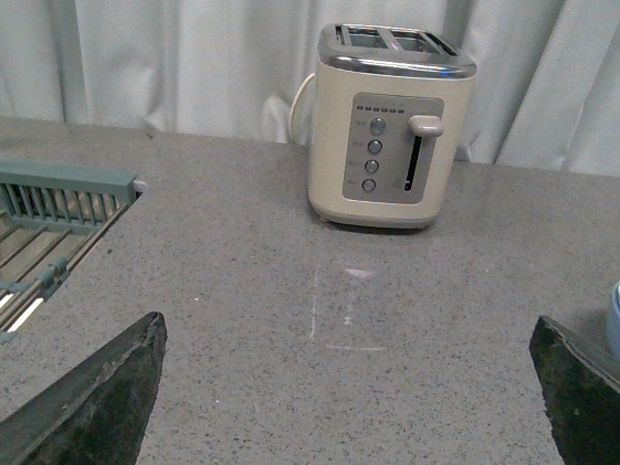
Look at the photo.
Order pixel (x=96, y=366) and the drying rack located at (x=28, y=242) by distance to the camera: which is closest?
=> pixel (x=96, y=366)
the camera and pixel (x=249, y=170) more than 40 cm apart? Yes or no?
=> yes
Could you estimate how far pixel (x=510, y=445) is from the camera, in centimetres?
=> 28.3
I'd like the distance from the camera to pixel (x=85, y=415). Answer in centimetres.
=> 6.7
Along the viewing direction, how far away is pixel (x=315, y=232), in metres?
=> 0.499
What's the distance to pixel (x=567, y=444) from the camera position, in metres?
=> 0.086
